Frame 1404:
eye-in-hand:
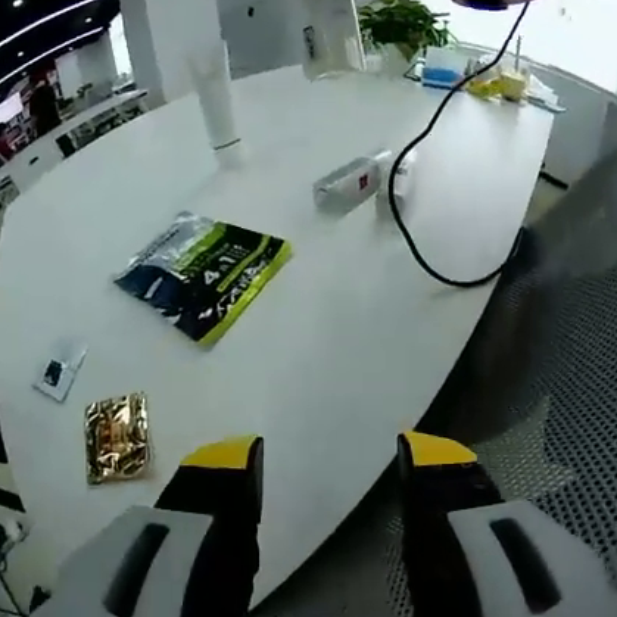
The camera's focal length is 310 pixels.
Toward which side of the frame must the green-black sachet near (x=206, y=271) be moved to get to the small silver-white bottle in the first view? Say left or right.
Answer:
right
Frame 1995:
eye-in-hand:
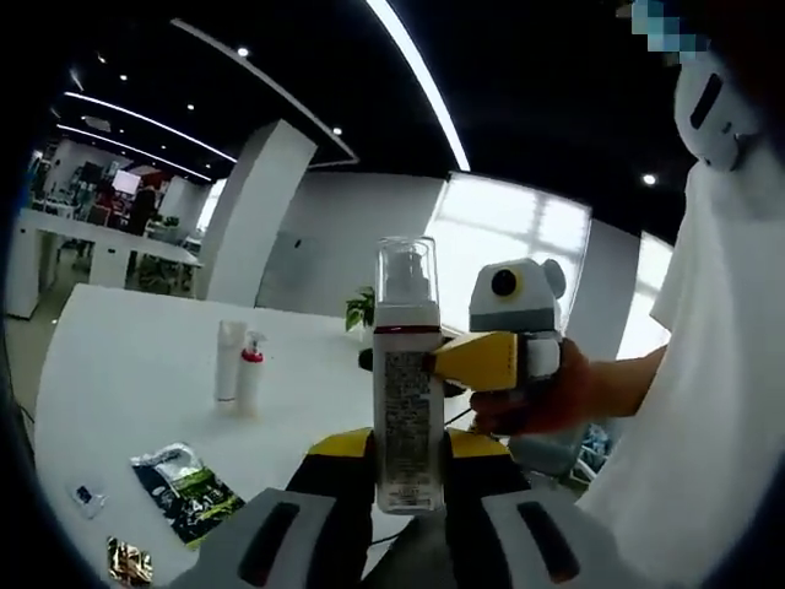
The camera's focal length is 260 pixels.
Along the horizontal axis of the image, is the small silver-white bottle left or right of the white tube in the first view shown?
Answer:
right
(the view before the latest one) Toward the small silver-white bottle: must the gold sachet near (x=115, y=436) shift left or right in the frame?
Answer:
right
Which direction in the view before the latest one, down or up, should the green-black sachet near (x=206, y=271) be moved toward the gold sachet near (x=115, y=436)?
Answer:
down
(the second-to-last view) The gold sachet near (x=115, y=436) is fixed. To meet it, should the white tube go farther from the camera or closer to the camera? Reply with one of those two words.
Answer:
closer
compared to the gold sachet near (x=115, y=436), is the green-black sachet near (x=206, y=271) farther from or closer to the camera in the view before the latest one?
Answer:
farther
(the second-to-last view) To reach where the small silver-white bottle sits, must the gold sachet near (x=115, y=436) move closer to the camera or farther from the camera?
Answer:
farther
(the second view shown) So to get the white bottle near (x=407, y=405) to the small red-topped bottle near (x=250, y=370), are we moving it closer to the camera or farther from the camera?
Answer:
farther
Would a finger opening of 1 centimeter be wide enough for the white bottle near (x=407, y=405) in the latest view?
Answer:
no
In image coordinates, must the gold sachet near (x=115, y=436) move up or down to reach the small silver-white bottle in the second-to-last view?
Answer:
up
